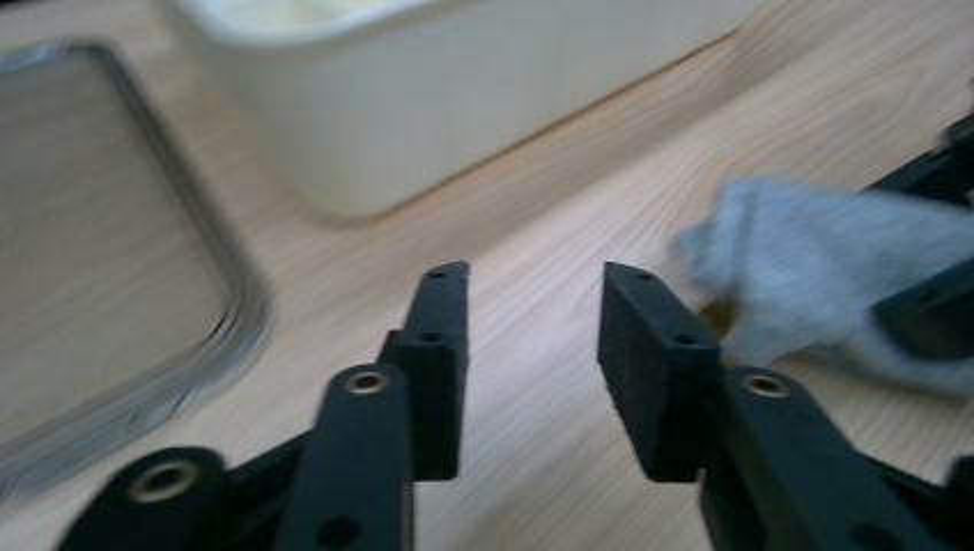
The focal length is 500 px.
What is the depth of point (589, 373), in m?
0.150
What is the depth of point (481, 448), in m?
0.137
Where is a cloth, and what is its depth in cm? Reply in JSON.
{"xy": [802, 251], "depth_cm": 13.4}
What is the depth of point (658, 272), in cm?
17.6
